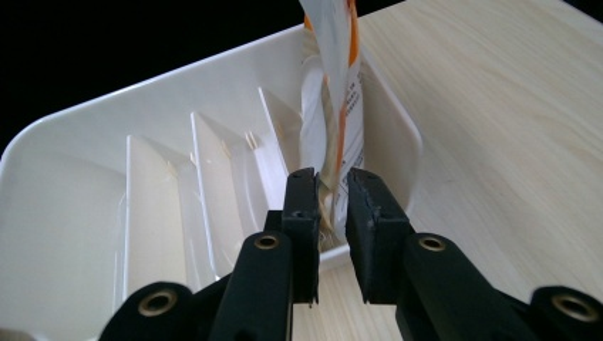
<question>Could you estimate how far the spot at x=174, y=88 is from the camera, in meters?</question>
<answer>Its depth is about 0.216 meters.</answer>
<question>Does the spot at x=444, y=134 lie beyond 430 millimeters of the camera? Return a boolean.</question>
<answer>false</answer>
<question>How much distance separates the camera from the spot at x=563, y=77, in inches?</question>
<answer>It's about 10.2 inches away.</answer>
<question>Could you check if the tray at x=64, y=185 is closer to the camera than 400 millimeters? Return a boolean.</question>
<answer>true</answer>
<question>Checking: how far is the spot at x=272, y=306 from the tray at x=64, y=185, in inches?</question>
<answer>~9.5 inches</answer>
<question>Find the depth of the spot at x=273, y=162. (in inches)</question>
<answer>Depth: 10.4 inches.</answer>
